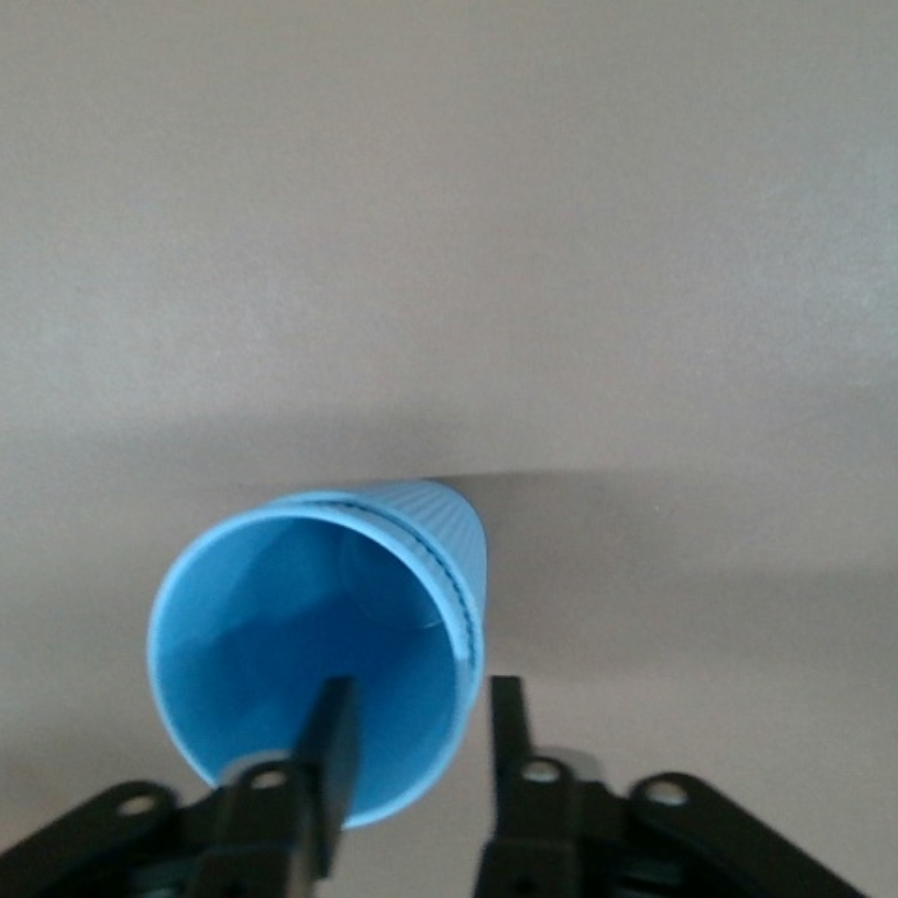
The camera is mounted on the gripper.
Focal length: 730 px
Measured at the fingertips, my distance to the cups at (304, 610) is 10 cm.
